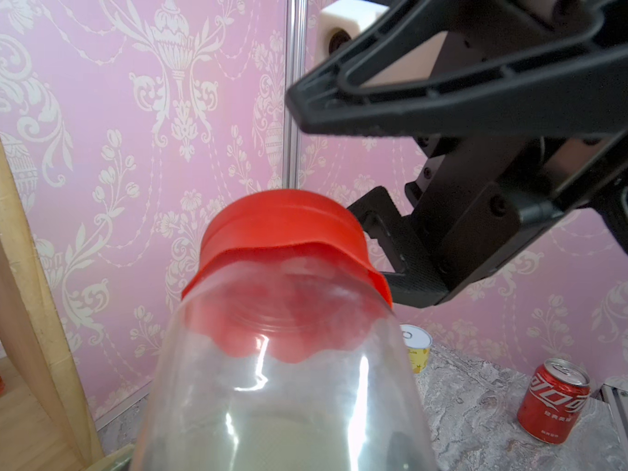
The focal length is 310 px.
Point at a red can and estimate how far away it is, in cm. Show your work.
Position in the image: (556, 394)
Endpoints: (535, 437), (572, 363)
Apparent span = sqrt((572 - 535)**2 + (437 - 363)**2) = 83 px
Actual span ~ 12.3 cm
Distance = focal length * actual span / apparent span = 310 * 12.3 / 83 = 45.9 cm
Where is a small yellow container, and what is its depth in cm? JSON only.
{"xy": [418, 340], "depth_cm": 62.8}
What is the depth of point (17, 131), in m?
0.38
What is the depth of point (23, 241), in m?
0.17
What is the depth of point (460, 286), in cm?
13.9
